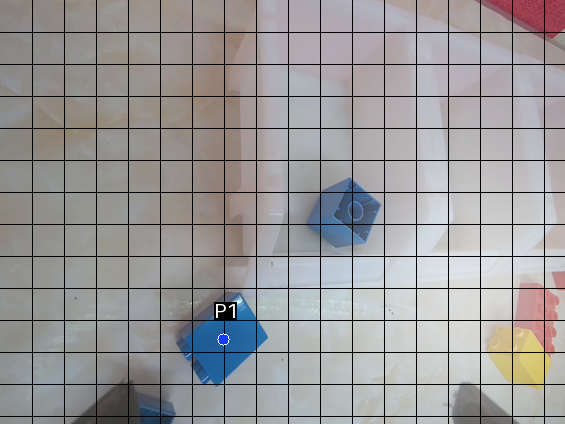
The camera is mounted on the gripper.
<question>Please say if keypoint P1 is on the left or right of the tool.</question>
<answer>Left</answer>
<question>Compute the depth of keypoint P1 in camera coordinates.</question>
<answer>189 mm</answer>
